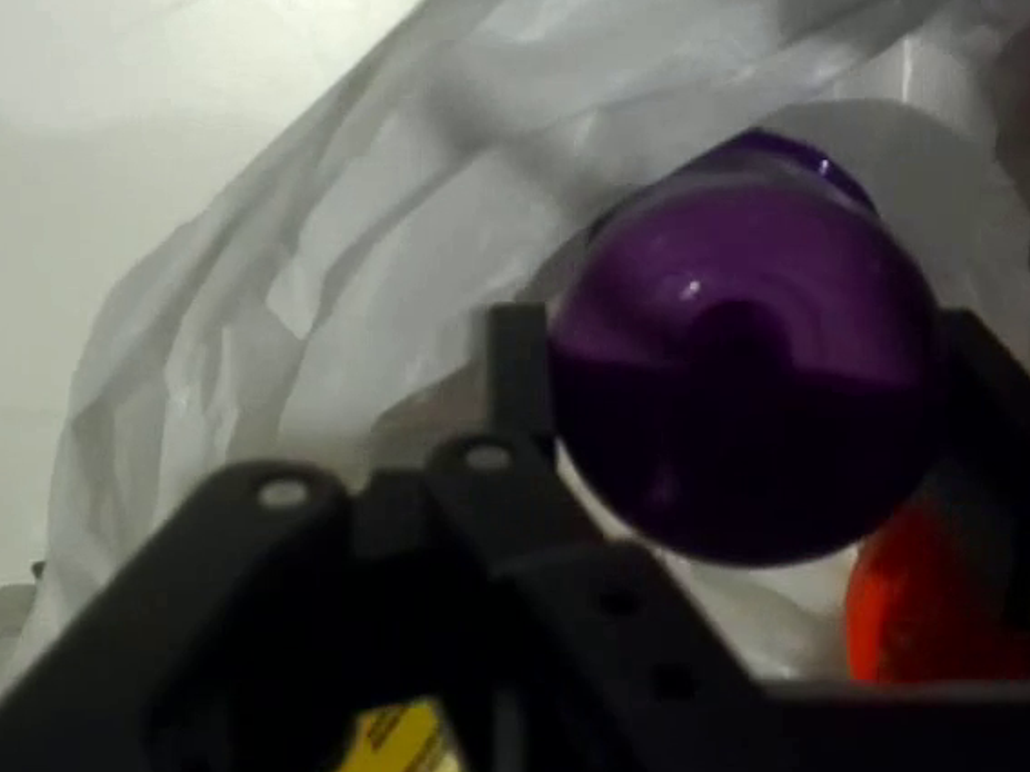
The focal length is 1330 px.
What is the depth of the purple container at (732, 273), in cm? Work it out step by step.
Real size ~ 4.8 cm
Opposite edges: (629, 200), (865, 535)
Size in the image = sqrt((865 - 629)**2 + (535 - 200)**2) = 410 px
Depth = focal length * real size / size in the image = 1330 * 4.8 / 410 = 15.6 cm
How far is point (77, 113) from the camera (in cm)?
24.3
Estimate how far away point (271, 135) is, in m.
0.238
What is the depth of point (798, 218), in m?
0.156
